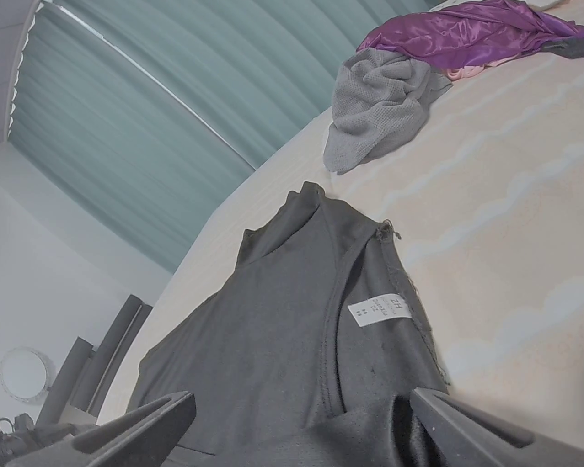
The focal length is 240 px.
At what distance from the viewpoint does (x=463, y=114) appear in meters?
0.226

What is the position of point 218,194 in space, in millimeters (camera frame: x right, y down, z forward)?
(-602, -327, 1931)

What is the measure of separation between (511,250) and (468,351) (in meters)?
0.062

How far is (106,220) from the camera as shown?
6.991 feet

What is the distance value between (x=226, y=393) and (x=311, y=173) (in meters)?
0.390

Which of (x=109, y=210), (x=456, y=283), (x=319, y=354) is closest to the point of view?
(x=456, y=283)

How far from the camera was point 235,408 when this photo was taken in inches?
6.14

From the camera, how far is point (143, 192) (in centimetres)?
201.8

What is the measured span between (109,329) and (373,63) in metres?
2.500

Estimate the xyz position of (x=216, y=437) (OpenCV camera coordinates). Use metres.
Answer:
(-0.064, 0.162, 0.143)

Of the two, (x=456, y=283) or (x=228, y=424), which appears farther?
(x=228, y=424)

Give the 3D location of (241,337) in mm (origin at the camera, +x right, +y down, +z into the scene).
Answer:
(-54, 106, 227)

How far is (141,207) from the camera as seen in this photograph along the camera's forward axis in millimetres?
2110

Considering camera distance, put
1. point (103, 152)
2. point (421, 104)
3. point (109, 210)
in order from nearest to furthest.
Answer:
point (421, 104) < point (103, 152) < point (109, 210)

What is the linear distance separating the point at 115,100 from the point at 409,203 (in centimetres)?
225.4

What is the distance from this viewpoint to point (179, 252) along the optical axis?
7.895ft

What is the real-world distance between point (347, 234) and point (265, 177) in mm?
710

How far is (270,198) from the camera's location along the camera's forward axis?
22.49 inches

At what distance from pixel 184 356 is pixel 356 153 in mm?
369

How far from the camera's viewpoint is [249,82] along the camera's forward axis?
1422 mm

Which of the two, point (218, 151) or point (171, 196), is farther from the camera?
point (171, 196)

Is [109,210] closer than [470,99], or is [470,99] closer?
[470,99]

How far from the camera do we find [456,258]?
125 millimetres
